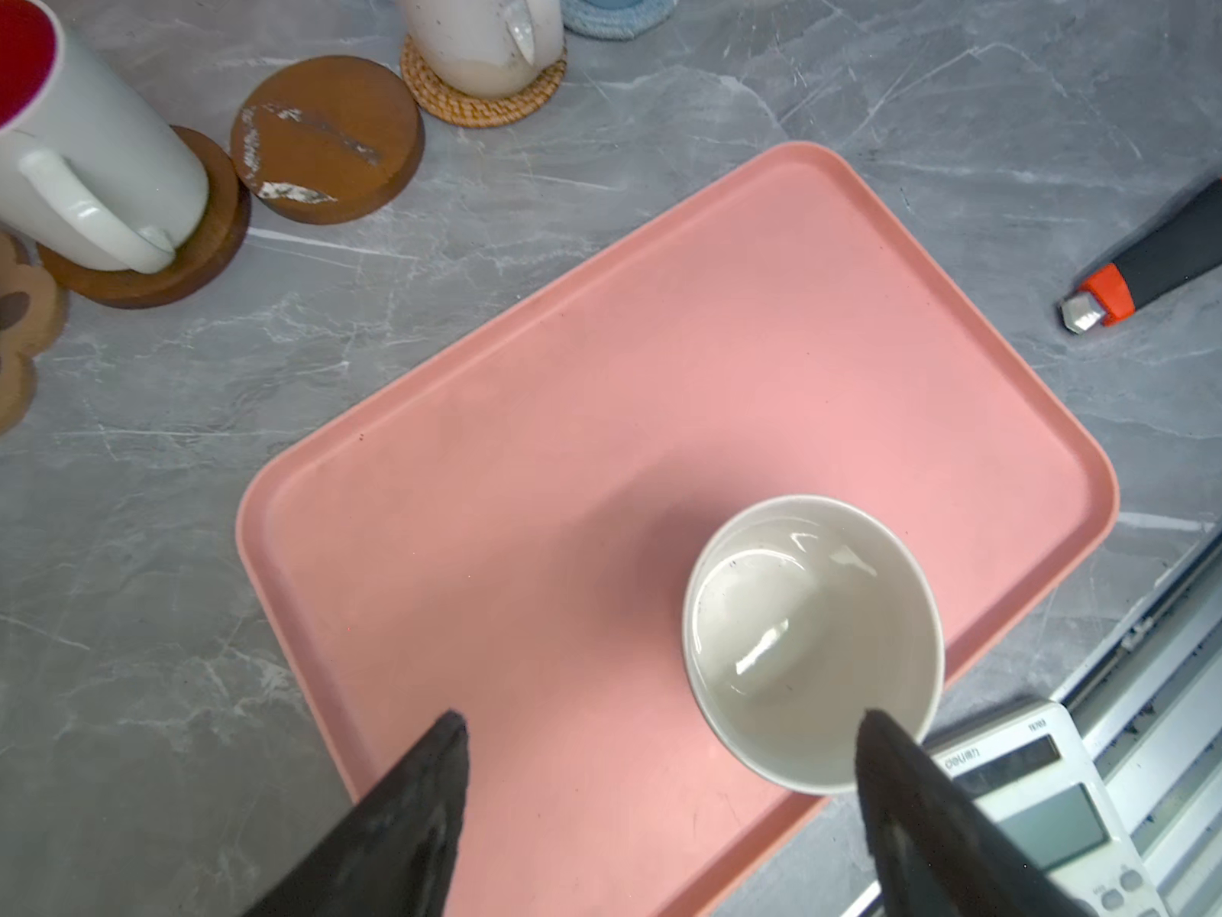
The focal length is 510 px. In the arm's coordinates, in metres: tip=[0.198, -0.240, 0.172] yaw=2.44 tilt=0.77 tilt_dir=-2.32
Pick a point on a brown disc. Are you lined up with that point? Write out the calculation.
Brown disc: pixel (328, 125)
Going straight down, the gripper lands at: (645, 672)
Error right in the picture ≈ -0.193 m
Error up in the picture ≈ 0.292 m
Picture right, in the arm's axes = (cos(yaw), sin(yaw)) = (cos(2.44), sin(2.44)) = (-0.764, 0.645)
Picture up, in the arm's axes = (-sin(yaw), cos(yaw)) = (-0.645, -0.764)
Move = error right * picture right + error up * picture up = -0.193 * (-0.764, 0.645) + 0.292 * (-0.645, -0.764) = (-0.041, -0.348) m
New position = tip + move = (0.198, -0.240) + (-0.041, -0.348) = (0.157, -0.588) m
Distance to move = sqrt((-0.041)^2 + (-0.348)^2) = 0.350 m
Lined up (within 0.02 m)? 0.350 >= 0.02, so no
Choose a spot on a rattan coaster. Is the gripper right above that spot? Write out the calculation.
Rattan coaster: pixel (445, 103)
Going straight down, the gripper lands at: (645, 672)
Error right in the picture ≈ -0.126 m
Error up in the picture ≈ 0.315 m
Picture right, in the arm's axes = (cos(yaw), sin(yaw)) = (cos(2.44), sin(2.44)) = (-0.764, 0.645)
Picture up, in the arm's axes = (-sin(yaw), cos(yaw)) = (-0.645, -0.764)
Move = error right * picture right + error up * picture up = -0.126 * (-0.764, 0.645) + 0.315 * (-0.645, -0.764) = (-0.107, -0.322) m
New position = tip + move = (0.198, -0.240) + (-0.107, -0.322) = (0.091, -0.562) m
Distance to move = sqrt((-0.107)^2 + (-0.322)^2) = 0.339 m
Lined up (within 0.02 m)? 0.339 >= 0.02, so no
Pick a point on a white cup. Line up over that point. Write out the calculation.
White cup: pixel (79, 170)
Going straight down, the gripper lands at: (645, 672)
Error right in the picture ≈ -0.253 m
Error up in the picture ≈ 0.204 m
Picture right, in the arm's axes = (cos(yaw), sin(yaw)) = (cos(2.44), sin(2.44)) = (-0.764, 0.645)
Picture up, in the arm's axes = (-sin(yaw), cos(yaw)) = (-0.645, -0.764)
Move = error right * picture right + error up * picture up = -0.253 * (-0.764, 0.645) + 0.204 * (-0.645, -0.764) = (0.062, -0.319) m
New position = tip + move = (0.198, -0.240) + (0.062, -0.319) = (0.260, -0.559) m
Distance to move = sqrt(0.062^2 + (-0.319)^2) = 0.325 m
Lined up already (within 0.02 m)? 0.325 >= 0.02, so no
